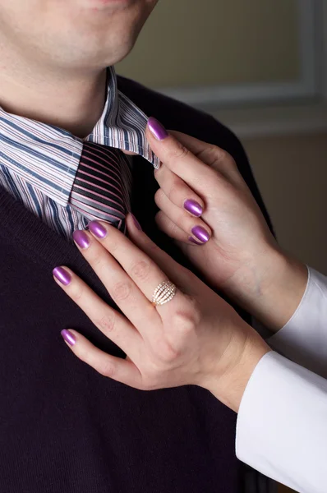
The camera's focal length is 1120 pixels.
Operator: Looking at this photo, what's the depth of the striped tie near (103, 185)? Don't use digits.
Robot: Eighty-two centimetres.
